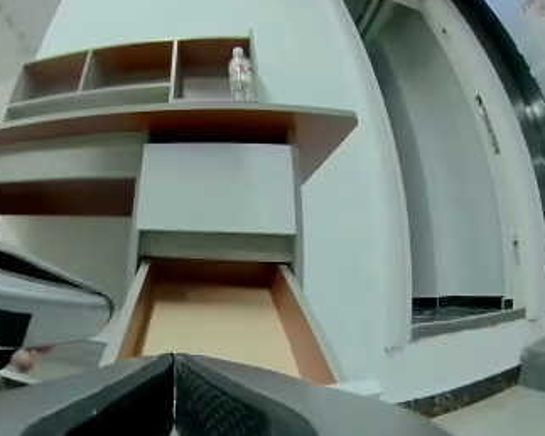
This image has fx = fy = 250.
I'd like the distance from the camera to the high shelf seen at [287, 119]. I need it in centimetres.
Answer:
35.0
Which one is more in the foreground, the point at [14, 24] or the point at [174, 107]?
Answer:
point at [174, 107]
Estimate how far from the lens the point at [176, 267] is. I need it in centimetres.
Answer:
34.5
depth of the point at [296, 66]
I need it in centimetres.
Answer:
95.7
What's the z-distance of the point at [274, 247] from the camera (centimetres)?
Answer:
34.1
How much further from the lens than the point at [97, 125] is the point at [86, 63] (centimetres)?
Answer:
34.4
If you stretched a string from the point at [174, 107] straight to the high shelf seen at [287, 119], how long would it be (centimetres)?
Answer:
15.2
